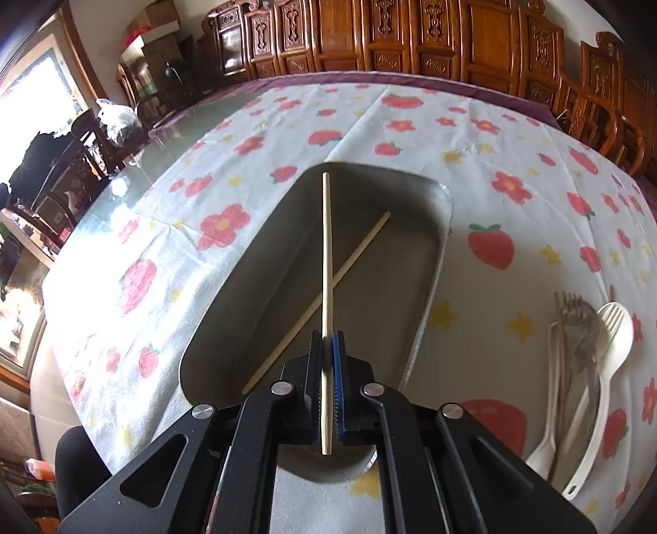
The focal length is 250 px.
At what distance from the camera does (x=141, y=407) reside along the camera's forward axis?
0.169 meters

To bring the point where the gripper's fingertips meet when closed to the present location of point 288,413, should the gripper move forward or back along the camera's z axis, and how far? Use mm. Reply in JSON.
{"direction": "back", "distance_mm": 58}

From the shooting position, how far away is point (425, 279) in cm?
18.8

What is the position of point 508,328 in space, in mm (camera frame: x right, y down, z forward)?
(140, 40, 156)

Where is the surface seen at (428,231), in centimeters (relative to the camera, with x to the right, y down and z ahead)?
(8.8, -3.9, 20.6)

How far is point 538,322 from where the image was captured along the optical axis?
0.151 metres

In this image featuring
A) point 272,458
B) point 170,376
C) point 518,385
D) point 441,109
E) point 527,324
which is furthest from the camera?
point 441,109

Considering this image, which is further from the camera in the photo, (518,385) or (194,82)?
(194,82)

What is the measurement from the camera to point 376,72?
2.745 feet

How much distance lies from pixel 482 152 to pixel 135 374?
0.493 meters

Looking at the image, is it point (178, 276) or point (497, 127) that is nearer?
point (178, 276)

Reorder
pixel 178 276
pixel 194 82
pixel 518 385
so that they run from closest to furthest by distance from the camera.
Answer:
pixel 518 385 → pixel 178 276 → pixel 194 82

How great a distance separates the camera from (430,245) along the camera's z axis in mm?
201

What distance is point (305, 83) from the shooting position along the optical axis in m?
0.854

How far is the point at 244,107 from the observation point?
504 mm

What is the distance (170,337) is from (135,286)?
110 mm

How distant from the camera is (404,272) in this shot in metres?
0.195

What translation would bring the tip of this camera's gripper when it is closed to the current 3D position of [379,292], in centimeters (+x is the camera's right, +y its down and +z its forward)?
(3.9, -2.5, 6.1)

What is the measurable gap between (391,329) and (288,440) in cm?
12.3

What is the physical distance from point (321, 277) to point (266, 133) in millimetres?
314

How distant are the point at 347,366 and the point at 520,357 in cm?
14.8

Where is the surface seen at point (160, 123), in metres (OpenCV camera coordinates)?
(-0.987, -0.910, 1.045)

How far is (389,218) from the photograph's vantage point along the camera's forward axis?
0.736ft

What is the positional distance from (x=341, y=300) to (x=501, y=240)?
162 millimetres

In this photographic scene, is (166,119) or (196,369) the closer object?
(196,369)

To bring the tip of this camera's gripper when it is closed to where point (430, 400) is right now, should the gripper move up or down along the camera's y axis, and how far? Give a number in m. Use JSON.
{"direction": "down", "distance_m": 0.046}

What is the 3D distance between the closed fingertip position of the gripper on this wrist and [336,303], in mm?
66
